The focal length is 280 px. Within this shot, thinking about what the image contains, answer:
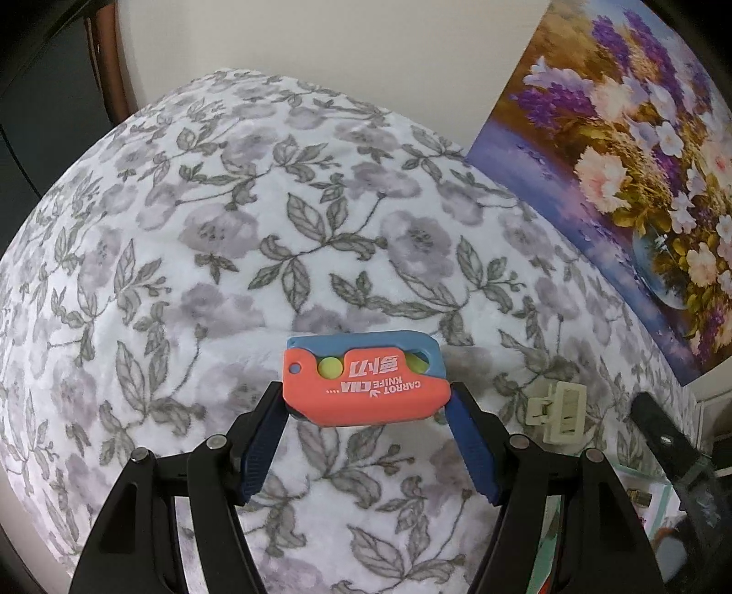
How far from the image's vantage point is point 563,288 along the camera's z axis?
245 mm

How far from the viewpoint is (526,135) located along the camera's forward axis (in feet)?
0.744

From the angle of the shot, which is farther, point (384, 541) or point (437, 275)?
point (437, 275)

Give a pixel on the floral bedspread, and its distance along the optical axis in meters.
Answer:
(229, 256), 0.193 meters

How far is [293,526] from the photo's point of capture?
0.135 meters

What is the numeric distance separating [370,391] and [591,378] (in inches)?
9.20

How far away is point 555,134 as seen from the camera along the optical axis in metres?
0.205

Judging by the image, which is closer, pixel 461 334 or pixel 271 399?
pixel 271 399

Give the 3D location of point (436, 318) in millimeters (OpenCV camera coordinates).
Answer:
(53, 3, 204)

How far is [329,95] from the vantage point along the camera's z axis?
0.304 meters

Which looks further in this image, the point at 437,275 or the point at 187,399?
the point at 437,275

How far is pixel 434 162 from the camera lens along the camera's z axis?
0.277 meters

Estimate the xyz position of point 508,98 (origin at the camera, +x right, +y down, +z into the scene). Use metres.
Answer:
(0.155, -0.233, 0.206)

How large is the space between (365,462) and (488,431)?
105 mm

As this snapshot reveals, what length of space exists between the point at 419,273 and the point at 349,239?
0.061 metres

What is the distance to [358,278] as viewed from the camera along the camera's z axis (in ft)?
0.673

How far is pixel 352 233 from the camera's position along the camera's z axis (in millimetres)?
219

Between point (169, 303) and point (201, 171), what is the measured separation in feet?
0.481
